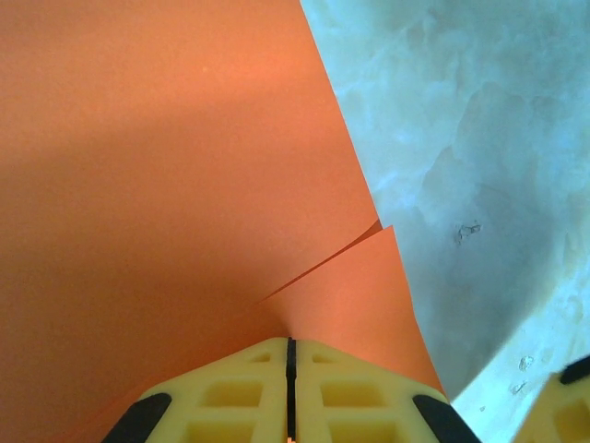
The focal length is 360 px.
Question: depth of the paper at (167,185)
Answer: 3.1 inches

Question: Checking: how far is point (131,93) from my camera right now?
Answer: 2.9 inches

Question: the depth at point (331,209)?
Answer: 3.9 inches

